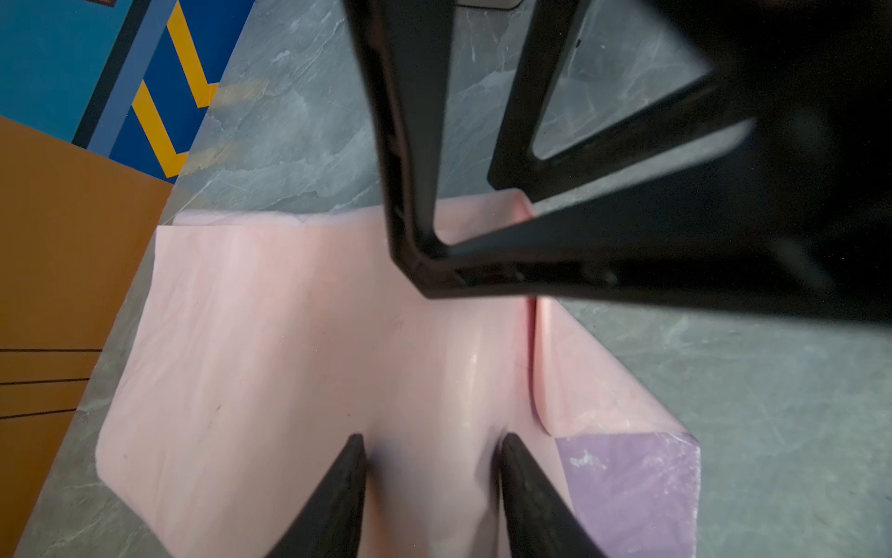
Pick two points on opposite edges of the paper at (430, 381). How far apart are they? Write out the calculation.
Real size ≈ 25.4 cm
Edge pixels: (119, 381), (637, 381)
Apparent size = 637 - 119 = 518 px
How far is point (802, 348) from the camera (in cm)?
11.4
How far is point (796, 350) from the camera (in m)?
0.114
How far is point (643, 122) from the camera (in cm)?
7.4
